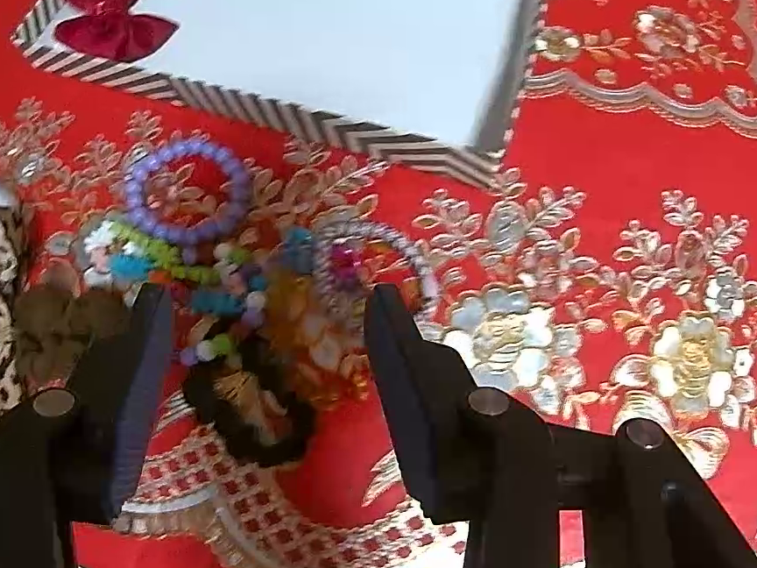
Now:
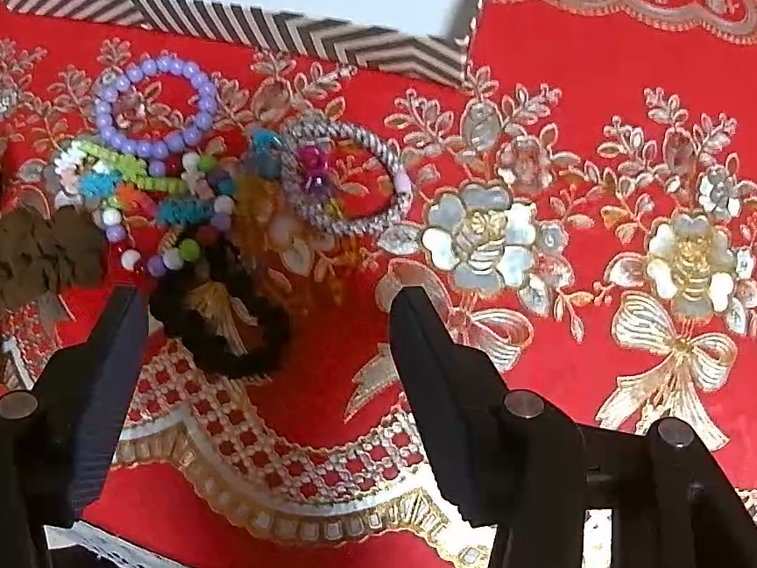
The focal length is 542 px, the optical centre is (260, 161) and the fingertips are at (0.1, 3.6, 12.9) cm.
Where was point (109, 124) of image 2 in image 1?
[140, 205]
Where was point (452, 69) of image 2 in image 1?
[483, 176]
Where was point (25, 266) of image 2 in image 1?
[56, 345]
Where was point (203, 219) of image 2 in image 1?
[236, 313]
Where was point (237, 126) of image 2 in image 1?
[269, 218]
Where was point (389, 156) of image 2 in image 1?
[418, 259]
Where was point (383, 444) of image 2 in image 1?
[398, 527]
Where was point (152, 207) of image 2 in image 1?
[184, 295]
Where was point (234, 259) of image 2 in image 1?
[265, 353]
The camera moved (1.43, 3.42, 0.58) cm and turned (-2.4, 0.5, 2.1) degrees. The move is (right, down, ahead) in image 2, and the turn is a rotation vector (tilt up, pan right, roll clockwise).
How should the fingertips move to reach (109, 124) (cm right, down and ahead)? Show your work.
Match in image 1: (140, 205)
Lens distortion: small
Without the rotation = (140, 205) rotated by (2.4, -0.5, -2.1) degrees = (137, 187)
Shift in y = 187 - 124 = 63 px
Pixels from centre = 187 - 161 = 26 px
Depth = (focal length * move down - pixels from centre * move ahead) / shift = (542 * 3.42 - 26 * 0.58) / 63 = (1853.64 - 15.08) / 63 = 1838.56 / 63 = 29.2 cm
Right of the camera: about -8.4 cm
Down from the camera: about -2.0 cm
From the fingertips = (right, down, depth) - fingertips = (-8.4, -2.0, 29.2) - (0.1, 3.6, 12.9) = (-8.5, -5.6, 16.3) cm
If I closed now, would that point be between the fingertips? no
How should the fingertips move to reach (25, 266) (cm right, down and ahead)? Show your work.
Match in image 1: (56, 345)
Lens distortion: too large to triangulate
Depth: about 24.4 cm
Right of the camera: about -11.5 cm
Down from the camera: about 5.1 cm
From the fingertips = (right, down, depth) - fingertips = (-11.5, 5.1, 24.4) - (0.1, 3.6, 12.9) = (-11.6, 1.5, 11.5) cm
If I closed now, would that point be between the fingertips? no
